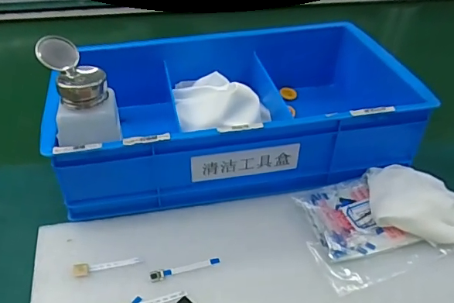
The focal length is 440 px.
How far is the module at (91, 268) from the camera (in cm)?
37.3
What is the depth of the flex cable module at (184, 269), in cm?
36.8
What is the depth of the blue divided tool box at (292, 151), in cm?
47.2
